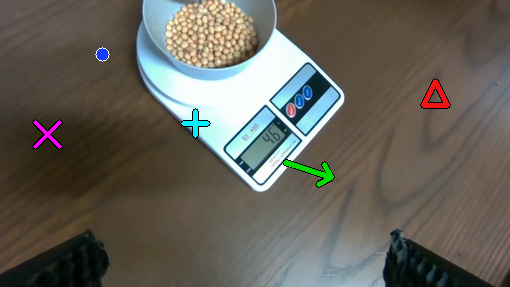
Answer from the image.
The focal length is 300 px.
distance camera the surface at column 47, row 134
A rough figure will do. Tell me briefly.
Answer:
I'd estimate 30 centimeters.
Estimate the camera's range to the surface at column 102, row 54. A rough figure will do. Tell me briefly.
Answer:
It's roughly 34 centimeters from the lens.
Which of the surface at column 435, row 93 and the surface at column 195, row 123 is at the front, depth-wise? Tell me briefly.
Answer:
Should be the surface at column 195, row 123.
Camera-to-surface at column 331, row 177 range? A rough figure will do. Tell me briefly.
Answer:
Roughly 34 centimeters from the viewpoint.
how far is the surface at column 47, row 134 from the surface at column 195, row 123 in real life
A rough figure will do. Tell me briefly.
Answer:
Somewhere around 16 centimeters.
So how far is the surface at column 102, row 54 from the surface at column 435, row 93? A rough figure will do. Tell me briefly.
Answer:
Estimated: 41 centimeters.
